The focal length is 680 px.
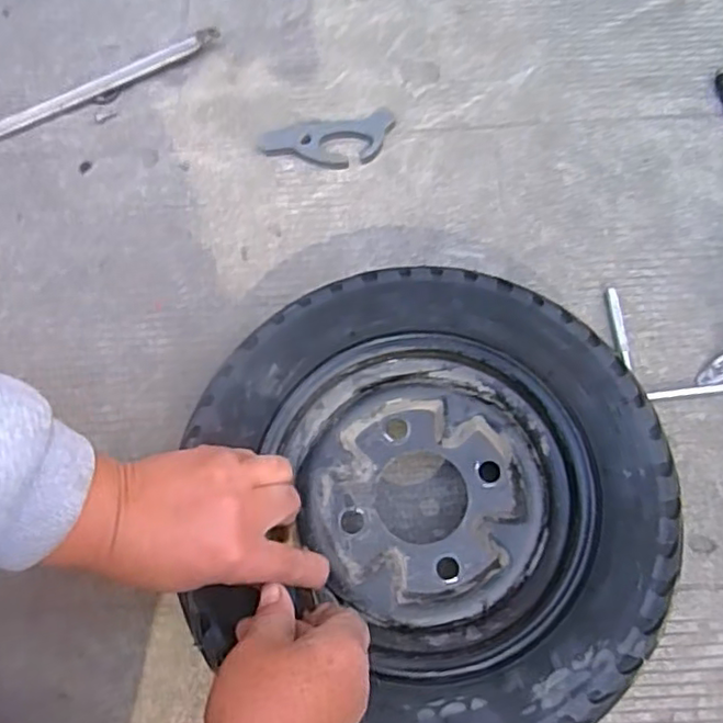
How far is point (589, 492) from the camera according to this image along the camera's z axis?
42.4 centimetres

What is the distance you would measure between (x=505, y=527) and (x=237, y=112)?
0.440 m

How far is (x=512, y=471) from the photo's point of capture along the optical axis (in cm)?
45.4

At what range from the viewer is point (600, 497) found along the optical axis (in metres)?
0.417

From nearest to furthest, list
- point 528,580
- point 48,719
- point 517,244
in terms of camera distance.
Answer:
1. point 528,580
2. point 48,719
3. point 517,244

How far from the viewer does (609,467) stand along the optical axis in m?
0.418

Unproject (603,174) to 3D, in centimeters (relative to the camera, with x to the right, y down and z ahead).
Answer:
(20.9, -16.1, 58.2)

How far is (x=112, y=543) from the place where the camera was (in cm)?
35.3

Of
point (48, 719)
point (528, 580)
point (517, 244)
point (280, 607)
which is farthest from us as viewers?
point (517, 244)

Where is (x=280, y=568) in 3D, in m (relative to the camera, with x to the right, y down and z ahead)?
(-0.045, 0.115, 0.378)

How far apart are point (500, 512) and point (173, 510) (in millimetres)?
209

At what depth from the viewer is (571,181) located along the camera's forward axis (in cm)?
58.2

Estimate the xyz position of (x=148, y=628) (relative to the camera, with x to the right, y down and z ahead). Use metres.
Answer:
(-0.150, 0.189, 0.484)

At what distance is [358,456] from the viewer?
465 millimetres

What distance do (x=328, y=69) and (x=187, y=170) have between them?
164 mm

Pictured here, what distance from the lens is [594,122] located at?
603 mm

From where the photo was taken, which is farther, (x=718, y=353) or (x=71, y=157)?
(x=71, y=157)

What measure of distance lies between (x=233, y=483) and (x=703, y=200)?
1.492 ft

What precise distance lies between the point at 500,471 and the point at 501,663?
12.2 centimetres

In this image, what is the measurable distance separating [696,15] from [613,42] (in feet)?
0.285

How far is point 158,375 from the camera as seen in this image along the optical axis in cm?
55.2

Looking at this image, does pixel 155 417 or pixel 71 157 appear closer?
pixel 155 417

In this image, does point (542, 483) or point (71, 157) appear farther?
point (71, 157)
